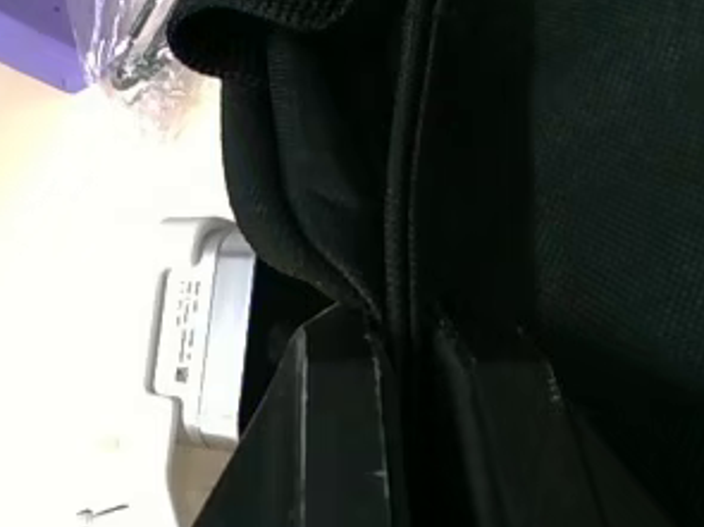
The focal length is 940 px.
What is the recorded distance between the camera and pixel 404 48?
101 millimetres

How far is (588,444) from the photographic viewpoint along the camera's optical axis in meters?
0.07

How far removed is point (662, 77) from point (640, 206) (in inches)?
0.59

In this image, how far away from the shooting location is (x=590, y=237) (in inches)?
4.07

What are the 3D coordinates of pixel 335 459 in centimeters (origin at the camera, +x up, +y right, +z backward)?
(-1.4, -0.1, -6.8)

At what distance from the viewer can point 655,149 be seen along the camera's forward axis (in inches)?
3.97

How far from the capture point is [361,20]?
0.10 m

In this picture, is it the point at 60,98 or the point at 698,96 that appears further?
the point at 60,98

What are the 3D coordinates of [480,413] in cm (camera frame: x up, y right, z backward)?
(-1.1, 1.0, -7.2)

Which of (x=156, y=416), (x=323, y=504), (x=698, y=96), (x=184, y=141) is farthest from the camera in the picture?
(x=184, y=141)

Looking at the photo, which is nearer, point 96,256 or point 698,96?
point 698,96

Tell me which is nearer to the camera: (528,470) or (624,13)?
(528,470)

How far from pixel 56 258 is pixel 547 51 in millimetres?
345

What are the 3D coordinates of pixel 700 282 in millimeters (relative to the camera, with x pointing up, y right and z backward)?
(-2, 33, -93)

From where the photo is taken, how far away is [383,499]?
0.214 ft

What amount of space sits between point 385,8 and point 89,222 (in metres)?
0.32

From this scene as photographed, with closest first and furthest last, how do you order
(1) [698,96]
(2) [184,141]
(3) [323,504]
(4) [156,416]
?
(3) [323,504], (1) [698,96], (4) [156,416], (2) [184,141]

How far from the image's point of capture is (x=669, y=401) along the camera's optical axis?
0.09 m

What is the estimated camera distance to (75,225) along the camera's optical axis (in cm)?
41.3

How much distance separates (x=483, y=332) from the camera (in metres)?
0.08

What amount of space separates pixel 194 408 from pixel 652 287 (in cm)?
7.2

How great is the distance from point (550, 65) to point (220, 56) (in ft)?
0.13
